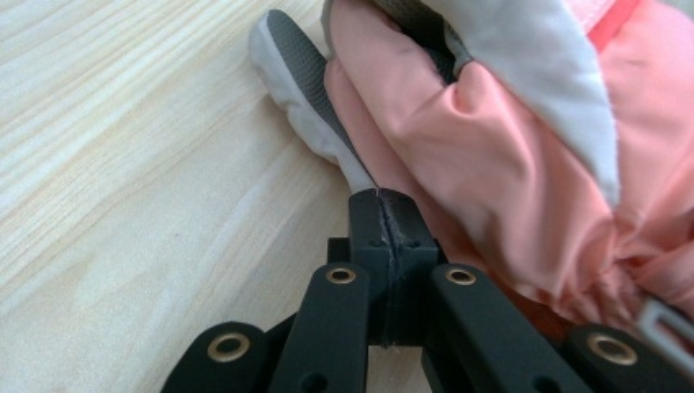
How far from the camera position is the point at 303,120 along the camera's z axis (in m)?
0.125

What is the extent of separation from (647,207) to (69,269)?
0.549ft

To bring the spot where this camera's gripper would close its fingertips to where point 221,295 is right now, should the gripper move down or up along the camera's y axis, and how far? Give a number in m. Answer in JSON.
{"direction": "down", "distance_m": 0.026}

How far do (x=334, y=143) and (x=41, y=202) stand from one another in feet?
0.338

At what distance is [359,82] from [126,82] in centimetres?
11.2

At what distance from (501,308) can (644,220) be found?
0.055 metres

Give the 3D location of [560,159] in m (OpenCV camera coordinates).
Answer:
(0.044, -0.008, 0.074)

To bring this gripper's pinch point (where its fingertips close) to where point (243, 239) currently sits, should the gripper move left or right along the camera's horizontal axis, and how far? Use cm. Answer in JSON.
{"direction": "left", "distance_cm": 4.7}

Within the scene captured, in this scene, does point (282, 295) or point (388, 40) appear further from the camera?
point (282, 295)

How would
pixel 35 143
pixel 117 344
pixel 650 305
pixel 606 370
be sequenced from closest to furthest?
pixel 606 370, pixel 650 305, pixel 117 344, pixel 35 143

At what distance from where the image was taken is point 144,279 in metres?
0.117

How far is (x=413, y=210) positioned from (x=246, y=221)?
0.222 ft

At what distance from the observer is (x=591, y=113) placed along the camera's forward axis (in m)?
0.070

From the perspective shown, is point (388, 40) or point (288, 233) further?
point (288, 233)

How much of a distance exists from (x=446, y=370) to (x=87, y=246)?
0.118m

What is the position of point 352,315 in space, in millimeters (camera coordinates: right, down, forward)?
(1, 20, 60)

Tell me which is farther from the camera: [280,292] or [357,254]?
[280,292]

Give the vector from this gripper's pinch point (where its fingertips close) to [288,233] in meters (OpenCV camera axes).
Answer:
(-0.031, 0.006, 0.020)

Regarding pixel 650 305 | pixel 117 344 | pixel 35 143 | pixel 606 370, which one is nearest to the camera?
pixel 606 370

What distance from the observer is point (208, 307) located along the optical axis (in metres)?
0.117

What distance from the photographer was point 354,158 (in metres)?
0.117

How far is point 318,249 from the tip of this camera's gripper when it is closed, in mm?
30

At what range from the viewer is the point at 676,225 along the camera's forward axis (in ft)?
0.288

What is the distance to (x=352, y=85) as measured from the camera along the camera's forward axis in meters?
0.111

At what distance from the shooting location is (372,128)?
0.108 metres

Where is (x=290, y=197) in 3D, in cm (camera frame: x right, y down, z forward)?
(-2.2, 0.0, 14.0)

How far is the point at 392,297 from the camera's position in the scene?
0.079 metres
